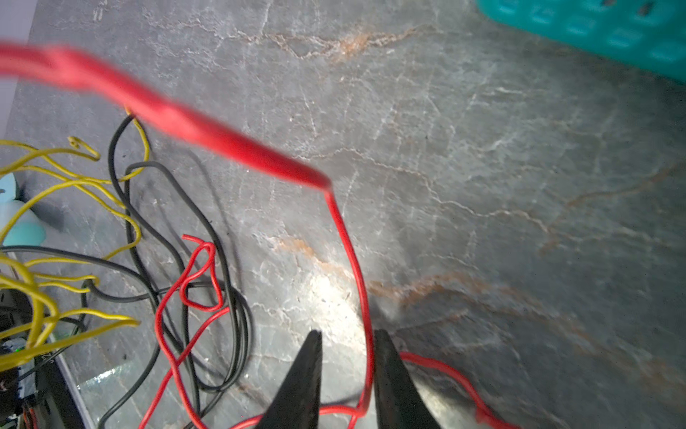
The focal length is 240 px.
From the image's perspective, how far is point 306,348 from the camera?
0.264 feet

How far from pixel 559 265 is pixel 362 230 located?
75 mm

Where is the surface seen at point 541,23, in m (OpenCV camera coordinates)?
(0.062, -0.055, 0.077)

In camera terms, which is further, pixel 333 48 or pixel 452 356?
pixel 333 48

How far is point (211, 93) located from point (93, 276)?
191 millimetres

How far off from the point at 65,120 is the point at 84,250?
129 mm

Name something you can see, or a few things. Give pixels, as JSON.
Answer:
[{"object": "red cable", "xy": [356, 267]}]

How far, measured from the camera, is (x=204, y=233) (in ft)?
0.518

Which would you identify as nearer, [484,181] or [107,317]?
[484,181]

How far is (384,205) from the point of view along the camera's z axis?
0.111m

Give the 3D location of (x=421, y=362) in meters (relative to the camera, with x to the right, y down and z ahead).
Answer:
(0.032, 0.062, 0.103)

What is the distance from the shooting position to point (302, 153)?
129 millimetres

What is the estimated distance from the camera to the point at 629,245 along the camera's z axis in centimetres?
7.9

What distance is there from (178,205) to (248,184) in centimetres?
6.7

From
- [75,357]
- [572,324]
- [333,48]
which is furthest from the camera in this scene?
[75,357]

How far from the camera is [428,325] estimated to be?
10.2cm

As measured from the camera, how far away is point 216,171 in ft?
0.507

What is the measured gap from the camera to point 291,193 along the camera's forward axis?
131 millimetres
